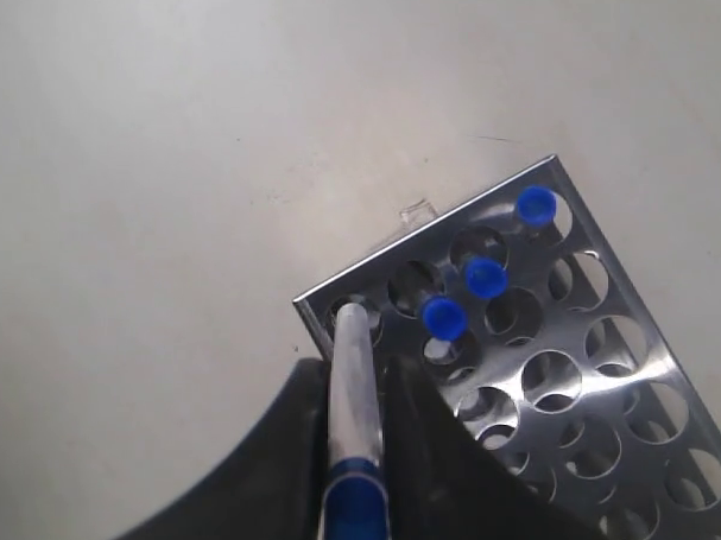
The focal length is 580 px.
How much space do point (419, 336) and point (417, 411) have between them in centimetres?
11.6

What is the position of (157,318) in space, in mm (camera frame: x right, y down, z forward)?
(-103, 25, 300)

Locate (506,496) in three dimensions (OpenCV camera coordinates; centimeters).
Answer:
(1.8, 2.7, 7.2)

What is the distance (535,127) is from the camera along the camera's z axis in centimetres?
29.9

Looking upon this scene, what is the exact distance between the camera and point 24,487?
11.82 inches

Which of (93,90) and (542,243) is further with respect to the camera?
(93,90)

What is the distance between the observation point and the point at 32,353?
301 mm

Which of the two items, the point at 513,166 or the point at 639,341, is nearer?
the point at 639,341

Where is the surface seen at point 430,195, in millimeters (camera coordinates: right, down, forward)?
(36, -38, 299)

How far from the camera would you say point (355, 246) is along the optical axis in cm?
29.8

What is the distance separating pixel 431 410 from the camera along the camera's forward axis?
9.5cm

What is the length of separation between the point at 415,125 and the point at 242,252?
110 millimetres

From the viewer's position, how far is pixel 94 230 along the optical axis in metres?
0.30

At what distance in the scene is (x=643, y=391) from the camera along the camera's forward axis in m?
0.21

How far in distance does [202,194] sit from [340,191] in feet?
0.23

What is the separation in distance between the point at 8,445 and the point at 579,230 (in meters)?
0.29

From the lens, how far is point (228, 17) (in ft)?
1.00

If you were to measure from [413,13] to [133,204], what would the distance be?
0.18 metres

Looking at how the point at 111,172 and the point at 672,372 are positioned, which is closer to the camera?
the point at 672,372

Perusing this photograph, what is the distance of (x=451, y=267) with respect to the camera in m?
0.21

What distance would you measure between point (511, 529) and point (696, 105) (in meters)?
0.30
